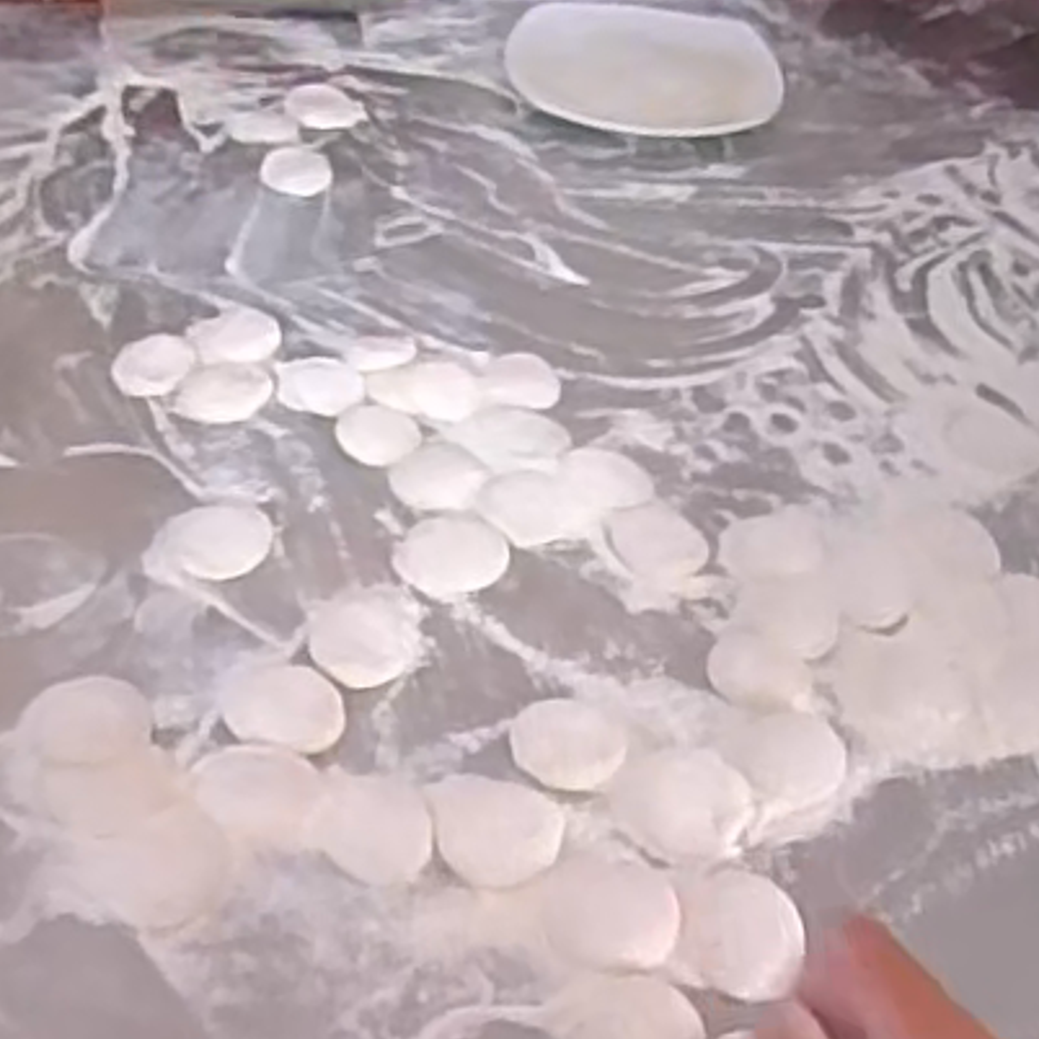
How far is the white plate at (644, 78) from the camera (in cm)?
97.6
